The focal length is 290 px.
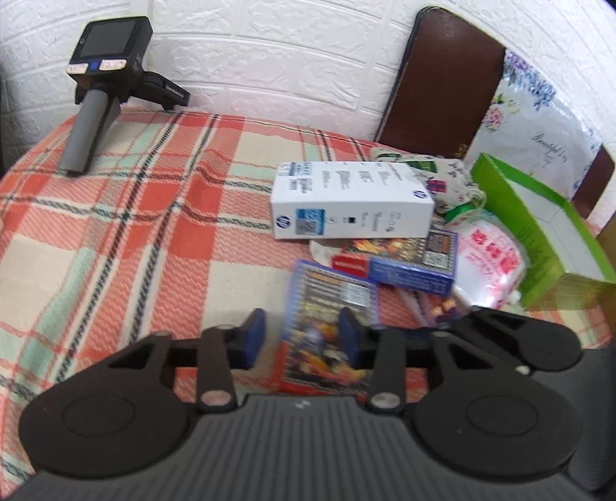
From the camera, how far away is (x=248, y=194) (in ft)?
0.784

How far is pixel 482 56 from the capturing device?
297mm

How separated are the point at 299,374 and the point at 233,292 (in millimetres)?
65

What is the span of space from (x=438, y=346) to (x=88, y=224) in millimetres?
237

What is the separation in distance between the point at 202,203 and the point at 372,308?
0.150 m

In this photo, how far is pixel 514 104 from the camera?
1.131ft

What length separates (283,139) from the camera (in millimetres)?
330

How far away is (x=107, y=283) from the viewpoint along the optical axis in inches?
6.11

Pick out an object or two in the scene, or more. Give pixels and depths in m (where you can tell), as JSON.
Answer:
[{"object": "pink-printed plastic pouch", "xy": [489, 262], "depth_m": 0.193}, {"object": "flat blue-and-red game box", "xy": [331, 308]}, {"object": "checked tablecloth", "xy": [134, 231], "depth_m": 0.189}, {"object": "white HP carton", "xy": [354, 200], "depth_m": 0.183}, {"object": "patterned cloth bag", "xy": [443, 174], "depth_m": 0.265}, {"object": "open green box", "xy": [539, 231], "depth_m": 0.213}]

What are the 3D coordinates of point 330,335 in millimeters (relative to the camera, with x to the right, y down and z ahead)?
(17, 48, 152)

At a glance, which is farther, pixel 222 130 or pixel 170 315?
pixel 222 130

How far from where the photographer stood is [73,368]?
0.355 ft

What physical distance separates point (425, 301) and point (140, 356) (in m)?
0.185

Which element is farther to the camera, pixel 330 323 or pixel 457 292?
pixel 457 292

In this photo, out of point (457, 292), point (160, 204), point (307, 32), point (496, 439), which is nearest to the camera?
point (496, 439)

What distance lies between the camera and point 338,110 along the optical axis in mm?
388

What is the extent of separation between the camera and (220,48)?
0.304 m

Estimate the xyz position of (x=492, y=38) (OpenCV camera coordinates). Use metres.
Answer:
(0.296, -0.321, 0.275)
